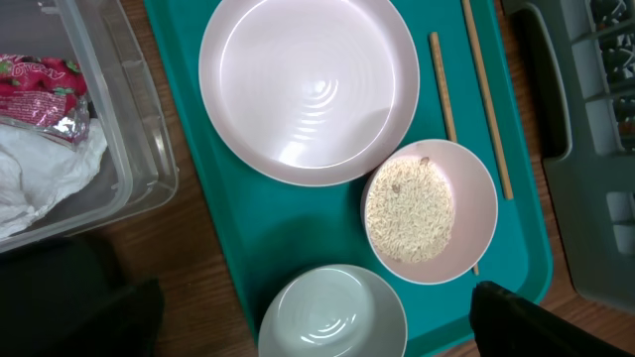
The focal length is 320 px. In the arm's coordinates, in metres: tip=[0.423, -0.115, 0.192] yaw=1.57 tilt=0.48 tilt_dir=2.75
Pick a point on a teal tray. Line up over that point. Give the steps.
Teal tray: at (290, 229)
Spot straight below the gripper: (274, 214)
Offset right in the image ≈ 0.014 m
Offset up in the image ≈ -0.014 m
Image right, in the arm's axes = (cos(yaw), sin(yaw)) = (cos(1.57), sin(1.57)) = (0.001, 1.000)
Image up, in the arm's axes = (-sin(yaw), cos(yaw)) = (-1.000, 0.001)
Move = offset right × image right + offset up × image up = 0.014 × (0.001, 1.000) + (-0.014) × (-1.000, 0.001) = (0.014, 0.014) m
Goal = tip + move = (0.423, -0.115) + (0.014, 0.014) = (0.437, -0.101) m
Length of the move = √(0.014² + 0.014²) = 0.01980 m
Lined up before the move (within 0.02 m)? 0.01980 < 0.02, so yes
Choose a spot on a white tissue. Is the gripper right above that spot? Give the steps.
White tissue: at (47, 172)
Spot straight below the gripper: (274, 214)
Offset right in the image ≈ -0.171 m
Offset up in the image ≈ 0.036 m
Image right, in the arm's axes = (cos(yaw), sin(yaw)) = (cos(1.57), sin(1.57)) = (0.001, 1.000)
Image up, in the arm's axes = (-sin(yaw), cos(yaw)) = (-1.000, 0.001)
Move = offset right × image right + offset up × image up = -0.171 × (0.001, 1.000) + 0.036 × (-1.000, 0.001) = (-0.036, -0.171) m
Goal = tip + move = (0.423, -0.115) + (-0.036, -0.171) = (0.387, -0.286) m
Length of the move = √((-0.036)² + (-0.171)²) = 0.175 m
Lined up (within 0.02 m)? 0.175 ≥ 0.02, so no
